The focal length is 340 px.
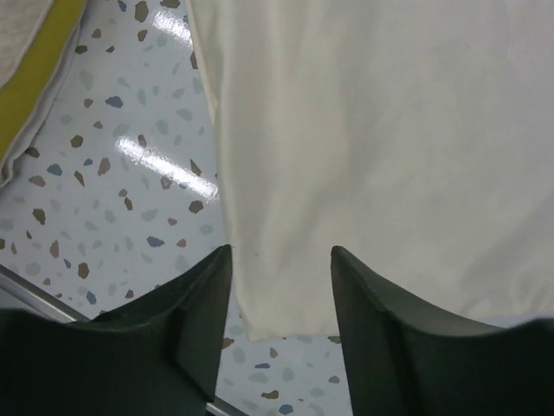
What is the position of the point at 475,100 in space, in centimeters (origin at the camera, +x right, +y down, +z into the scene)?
(16.0, -9.5, 28.2)

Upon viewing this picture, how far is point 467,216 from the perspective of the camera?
11.71 inches

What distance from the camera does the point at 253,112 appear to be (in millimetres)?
306

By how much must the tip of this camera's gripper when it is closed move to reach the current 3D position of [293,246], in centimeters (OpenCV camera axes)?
(1.1, 1.4, 17.9)

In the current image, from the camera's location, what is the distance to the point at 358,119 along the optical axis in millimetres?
299

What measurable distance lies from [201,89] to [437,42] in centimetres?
21.1

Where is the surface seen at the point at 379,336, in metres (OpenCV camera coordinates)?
(0.021, 0.027, 0.074)

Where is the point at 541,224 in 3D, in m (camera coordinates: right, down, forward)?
(0.221, 0.009, 0.288)

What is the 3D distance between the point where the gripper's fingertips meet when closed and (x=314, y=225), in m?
0.17

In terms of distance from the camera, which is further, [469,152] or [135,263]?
[135,263]

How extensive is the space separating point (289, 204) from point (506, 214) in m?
0.19

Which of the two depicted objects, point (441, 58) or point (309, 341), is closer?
point (441, 58)

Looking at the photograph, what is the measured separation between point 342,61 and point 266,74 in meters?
0.07

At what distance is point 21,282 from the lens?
39.2cm

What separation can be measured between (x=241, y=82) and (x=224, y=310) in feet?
0.76

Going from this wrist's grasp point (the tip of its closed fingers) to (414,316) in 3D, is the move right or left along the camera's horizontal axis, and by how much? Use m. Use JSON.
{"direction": "right", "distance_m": 0.029}

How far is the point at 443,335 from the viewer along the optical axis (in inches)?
1.75

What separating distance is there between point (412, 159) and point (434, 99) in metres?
0.05

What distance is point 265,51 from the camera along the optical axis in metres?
0.30

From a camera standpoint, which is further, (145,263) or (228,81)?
(145,263)

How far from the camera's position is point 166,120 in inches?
13.04

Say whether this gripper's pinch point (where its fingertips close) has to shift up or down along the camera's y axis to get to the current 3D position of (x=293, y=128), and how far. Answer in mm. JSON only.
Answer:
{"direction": "up", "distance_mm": 94}

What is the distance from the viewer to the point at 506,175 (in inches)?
11.30

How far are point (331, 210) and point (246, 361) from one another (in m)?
0.18

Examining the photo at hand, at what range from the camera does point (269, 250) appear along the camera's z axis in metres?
0.33
